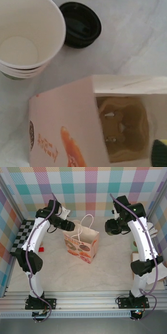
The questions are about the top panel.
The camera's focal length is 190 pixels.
- the loose black lid seen at (80, 24) to the spot at pixel (39, 59) dist: 13 cm
- d_depth(the spot at pixel (131, 49), the spot at pixel (25, 127)): 10 cm
- distance from camera to the loose black lid seen at (80, 24): 36 cm
- the spot at pixel (141, 165) camera range: 38 cm
